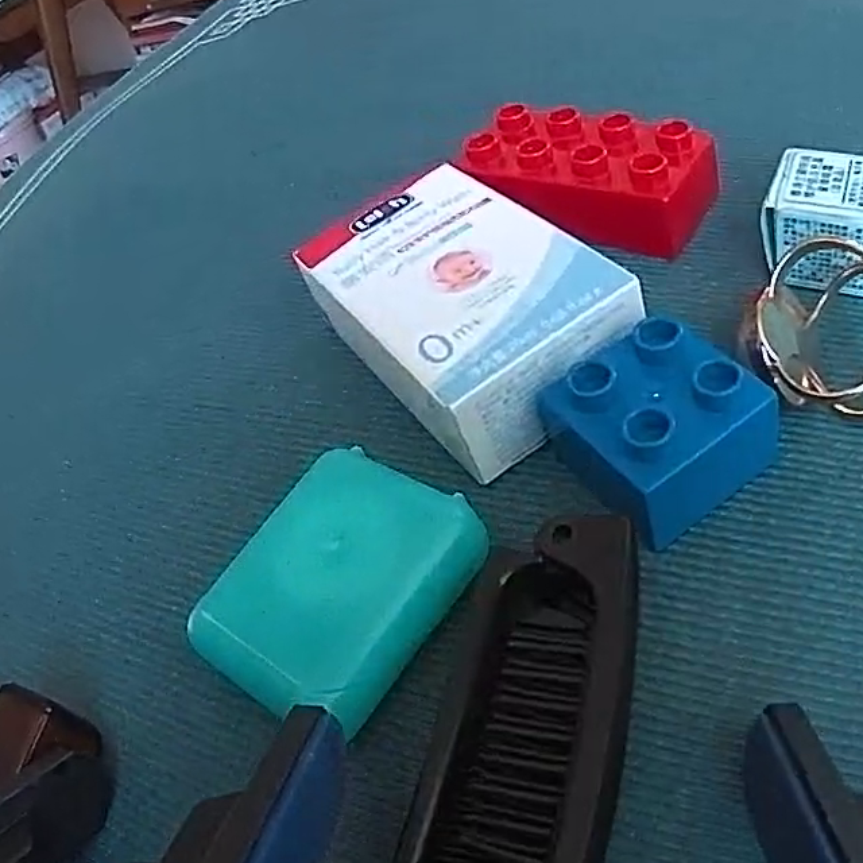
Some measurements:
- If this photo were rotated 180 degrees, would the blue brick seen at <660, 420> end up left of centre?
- Yes
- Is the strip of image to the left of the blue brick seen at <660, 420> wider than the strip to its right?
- Yes
